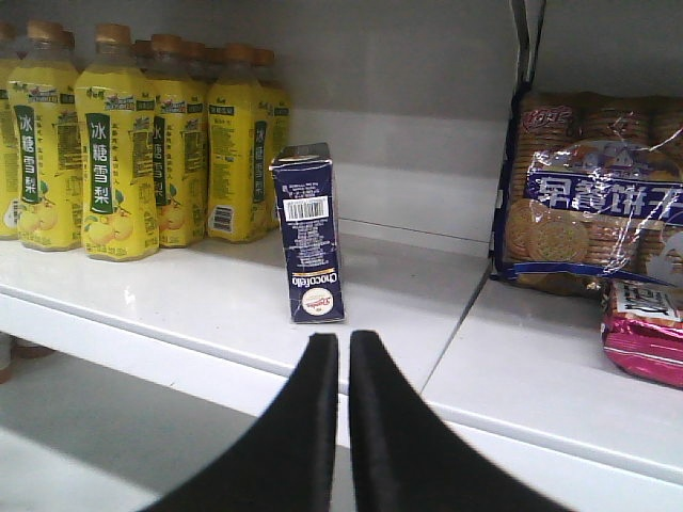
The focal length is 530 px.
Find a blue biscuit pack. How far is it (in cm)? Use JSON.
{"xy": [302, 170], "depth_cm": 36.3}
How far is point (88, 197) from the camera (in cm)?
49.4
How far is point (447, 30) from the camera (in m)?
0.59
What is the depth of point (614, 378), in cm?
33.4
